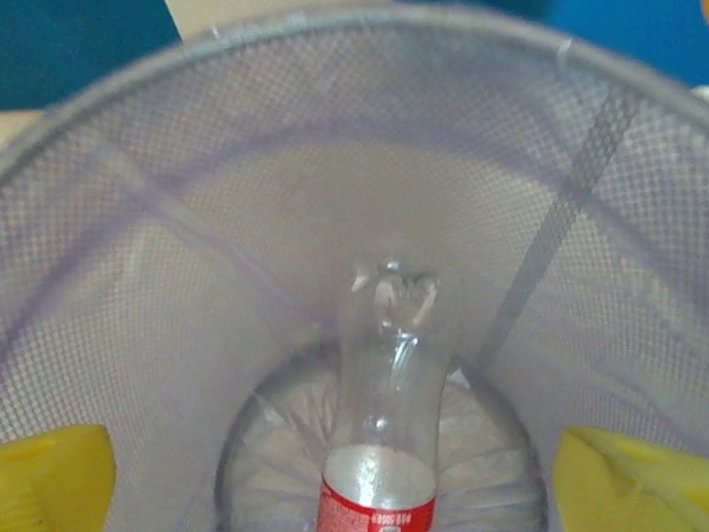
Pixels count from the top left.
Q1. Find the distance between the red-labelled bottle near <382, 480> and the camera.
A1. Measured from the camera, the red-labelled bottle near <382, 480> is 267mm away.

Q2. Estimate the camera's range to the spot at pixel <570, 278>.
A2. The spot at pixel <570, 278> appears at a camera distance of 228mm.

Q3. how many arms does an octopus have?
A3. An octopus has eight arms.

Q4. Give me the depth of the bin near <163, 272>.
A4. The camera sees the bin near <163, 272> at a depth of 222mm.

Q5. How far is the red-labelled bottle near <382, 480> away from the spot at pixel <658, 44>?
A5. The red-labelled bottle near <382, 480> and the spot at pixel <658, 44> are 280mm apart.

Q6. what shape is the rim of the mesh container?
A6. The rim is round.

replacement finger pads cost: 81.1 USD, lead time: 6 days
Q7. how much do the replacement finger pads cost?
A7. The replacement finger pads cost 81.1 USD.

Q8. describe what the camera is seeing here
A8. The view looks down into a round mesh bin with a thin plastic liner, where a clear plastic bottle with a red label stands upside down between two yellow gripper fingers.

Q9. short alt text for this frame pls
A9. Clear bottle inside a lined mesh bin

